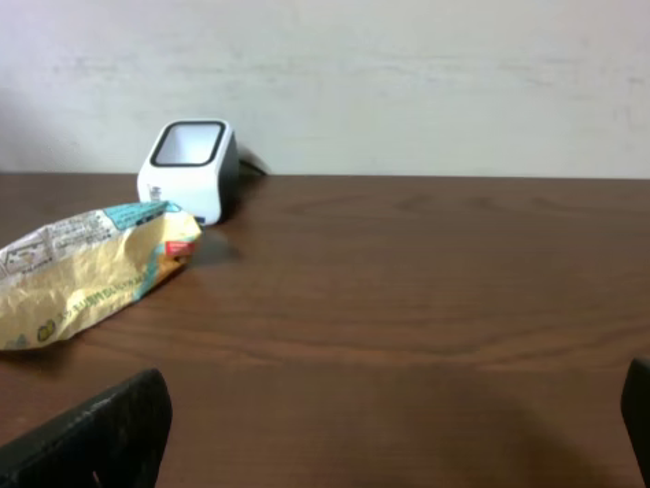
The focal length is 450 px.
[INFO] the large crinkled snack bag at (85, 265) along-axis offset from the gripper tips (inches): 9
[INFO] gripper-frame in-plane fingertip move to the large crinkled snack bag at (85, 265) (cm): 24 to the left; 9 down
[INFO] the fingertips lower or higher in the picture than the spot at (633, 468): higher
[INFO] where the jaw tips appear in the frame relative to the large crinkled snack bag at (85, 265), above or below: below
